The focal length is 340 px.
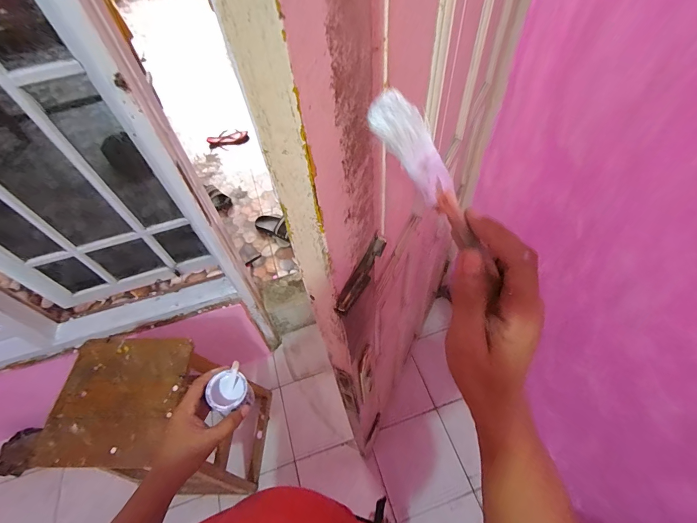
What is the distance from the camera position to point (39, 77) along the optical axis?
2.339 feet

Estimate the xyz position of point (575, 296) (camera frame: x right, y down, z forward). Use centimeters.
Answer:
(58.2, 9.1, 87.9)

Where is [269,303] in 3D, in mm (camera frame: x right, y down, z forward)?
(-353, 187, 1530)

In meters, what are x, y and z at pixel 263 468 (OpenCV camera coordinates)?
(-0.360, 0.879, 1.456)

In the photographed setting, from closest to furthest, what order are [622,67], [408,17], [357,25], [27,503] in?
[357,25] < [408,17] < [622,67] < [27,503]

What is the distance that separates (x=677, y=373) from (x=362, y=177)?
2.554ft

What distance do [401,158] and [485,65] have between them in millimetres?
684

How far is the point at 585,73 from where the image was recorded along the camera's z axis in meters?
0.69

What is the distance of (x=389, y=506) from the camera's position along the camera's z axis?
50.46 inches

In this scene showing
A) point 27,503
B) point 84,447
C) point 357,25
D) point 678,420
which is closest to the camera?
point 357,25

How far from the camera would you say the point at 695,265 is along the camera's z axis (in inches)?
22.84

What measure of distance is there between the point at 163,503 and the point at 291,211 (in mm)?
458

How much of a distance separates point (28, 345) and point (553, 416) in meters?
1.94

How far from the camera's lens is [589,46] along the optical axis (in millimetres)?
668

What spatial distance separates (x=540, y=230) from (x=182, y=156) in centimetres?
95.4

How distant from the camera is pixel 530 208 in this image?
95.4cm

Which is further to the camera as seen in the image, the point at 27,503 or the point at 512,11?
the point at 27,503

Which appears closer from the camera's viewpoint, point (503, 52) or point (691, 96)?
point (691, 96)

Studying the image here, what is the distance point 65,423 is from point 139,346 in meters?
0.23

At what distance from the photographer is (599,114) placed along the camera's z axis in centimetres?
67.8

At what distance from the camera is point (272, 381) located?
159.7 cm

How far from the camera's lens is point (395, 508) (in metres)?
1.28

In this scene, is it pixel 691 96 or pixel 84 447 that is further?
pixel 84 447
